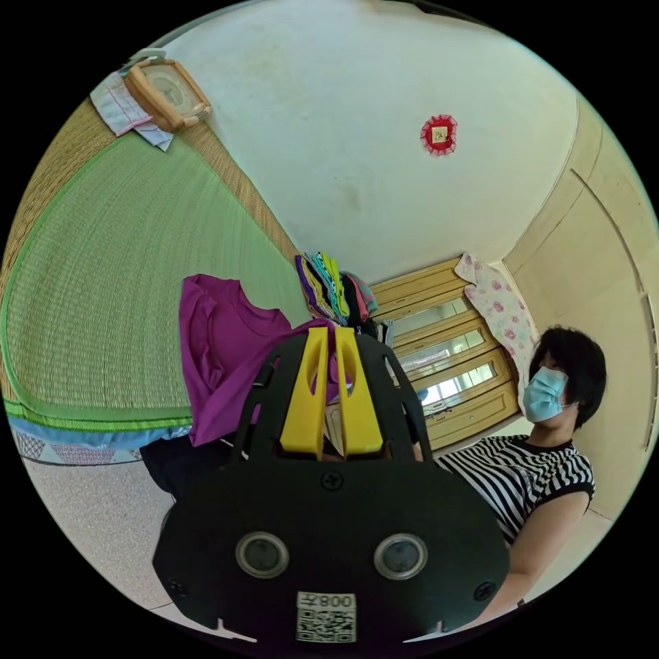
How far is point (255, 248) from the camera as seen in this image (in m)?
0.735

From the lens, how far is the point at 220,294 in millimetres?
444

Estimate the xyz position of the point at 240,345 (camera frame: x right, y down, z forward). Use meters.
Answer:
(-0.233, 0.026, 0.462)

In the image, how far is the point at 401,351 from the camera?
2047mm

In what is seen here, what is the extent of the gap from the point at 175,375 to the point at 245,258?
1.685ft

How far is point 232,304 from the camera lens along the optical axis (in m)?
0.482

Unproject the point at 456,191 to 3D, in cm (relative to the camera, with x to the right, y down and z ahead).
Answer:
(102.5, -118.0, 111.7)

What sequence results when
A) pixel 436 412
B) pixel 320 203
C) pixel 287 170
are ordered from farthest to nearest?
1. pixel 436 412
2. pixel 320 203
3. pixel 287 170

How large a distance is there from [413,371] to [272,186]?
2063mm

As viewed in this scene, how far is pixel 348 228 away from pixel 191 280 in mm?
1336

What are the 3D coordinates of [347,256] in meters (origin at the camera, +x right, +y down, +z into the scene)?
(0.148, -0.739, 1.724)

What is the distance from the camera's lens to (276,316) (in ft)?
2.375

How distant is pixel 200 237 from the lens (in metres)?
0.421

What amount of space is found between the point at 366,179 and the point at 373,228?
1.569ft

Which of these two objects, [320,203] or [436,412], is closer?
[320,203]

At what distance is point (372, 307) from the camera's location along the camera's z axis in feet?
6.048

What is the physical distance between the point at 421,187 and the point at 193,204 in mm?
1455

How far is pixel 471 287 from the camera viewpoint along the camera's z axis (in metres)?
1.889

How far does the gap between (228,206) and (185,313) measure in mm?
540

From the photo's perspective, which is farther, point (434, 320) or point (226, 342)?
point (434, 320)

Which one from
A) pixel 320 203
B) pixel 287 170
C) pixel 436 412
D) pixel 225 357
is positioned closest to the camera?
pixel 225 357

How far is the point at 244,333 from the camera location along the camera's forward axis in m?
0.495

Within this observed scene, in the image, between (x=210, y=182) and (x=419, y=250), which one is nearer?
(x=210, y=182)
